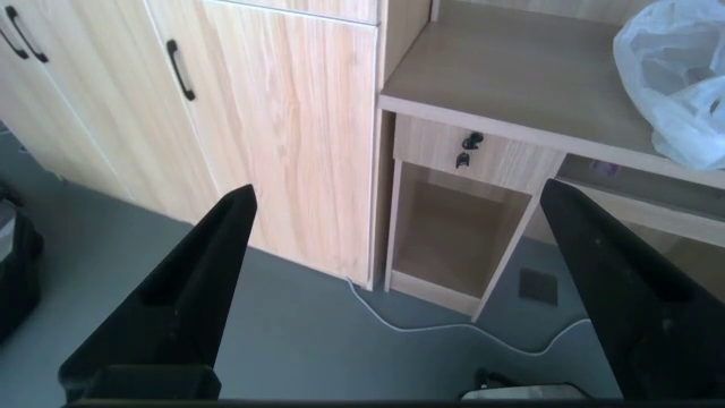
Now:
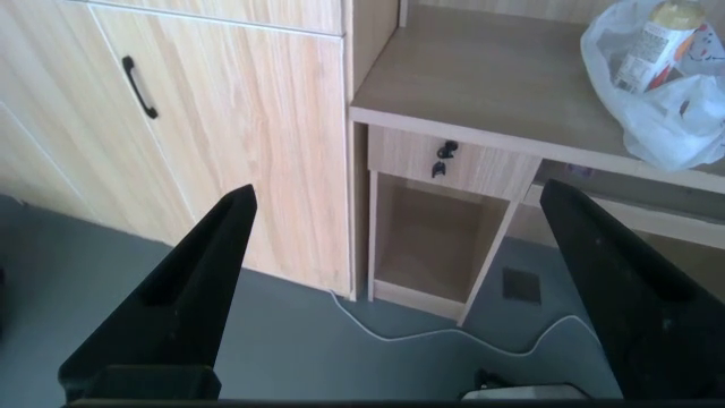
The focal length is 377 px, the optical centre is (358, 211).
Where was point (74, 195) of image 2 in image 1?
[110, 173]
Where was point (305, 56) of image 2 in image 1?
[340, 44]
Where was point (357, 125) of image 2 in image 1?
[385, 113]
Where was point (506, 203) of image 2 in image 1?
[528, 197]
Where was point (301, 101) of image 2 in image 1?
[333, 88]
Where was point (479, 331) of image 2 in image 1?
[493, 328]
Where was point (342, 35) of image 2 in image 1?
[377, 24]
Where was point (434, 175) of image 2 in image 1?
[458, 165]
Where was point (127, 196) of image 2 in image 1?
[160, 176]
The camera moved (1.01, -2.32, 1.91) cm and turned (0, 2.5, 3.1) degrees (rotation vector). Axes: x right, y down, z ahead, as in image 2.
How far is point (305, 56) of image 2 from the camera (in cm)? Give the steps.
Match in image 1: (340, 44)
Lens distortion: small
Without the rotation = (340, 44) rotated by (0, -2.5, -3.1) degrees = (314, 45)
Disparity in y = 45 - 56 = -11 px
Pixels from centre = 45 - 211 = -166 px
Depth = (focal length · move down - pixels from centre · move ahead) / disparity = (377 · (-2.32) - (-166) · 1.91) / (-11) = (-874.64 - (-317.06)) / (-11) = -557.58 / (-11) = 50.7 cm
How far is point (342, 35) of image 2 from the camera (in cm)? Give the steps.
Match in image 1: (377, 24)
Lens distortion: small
Without the rotation = (377, 24) rotated by (0, -2.5, -3.1) degrees = (350, 24)
Disparity in y = 24 - 35 = -11 px
Pixels from centre = 24 - 211 = -187 px
Depth = (focal length · move down - pixels from centre · move ahead) / disparity = (377 · (-2.32) - (-187) · 1.91) / (-11) = (-874.64 - (-357.17)) / (-11) = -517.47 / (-11) = 47.0 cm
